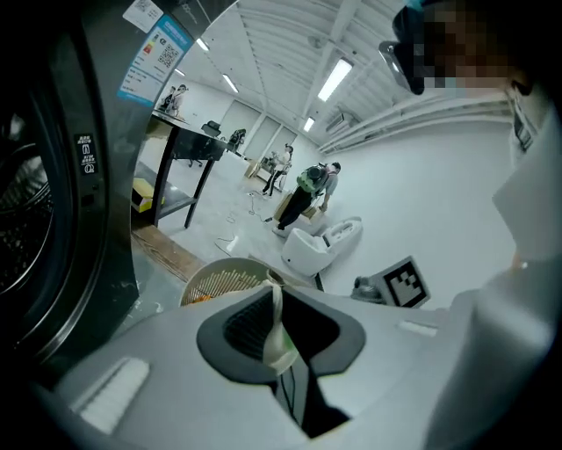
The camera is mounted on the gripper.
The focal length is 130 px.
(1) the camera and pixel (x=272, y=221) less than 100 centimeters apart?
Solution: no
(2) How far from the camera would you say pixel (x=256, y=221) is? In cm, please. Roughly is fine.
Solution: Looks like 216 centimeters.
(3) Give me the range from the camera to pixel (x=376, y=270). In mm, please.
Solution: It's about 1018 millimeters away.
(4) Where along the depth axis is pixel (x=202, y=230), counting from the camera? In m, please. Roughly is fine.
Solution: It's about 1.25 meters away.
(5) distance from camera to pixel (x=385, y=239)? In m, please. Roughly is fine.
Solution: About 1.10 meters from the camera.
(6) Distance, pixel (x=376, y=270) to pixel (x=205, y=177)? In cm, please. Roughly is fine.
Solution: Roughly 167 centimeters.
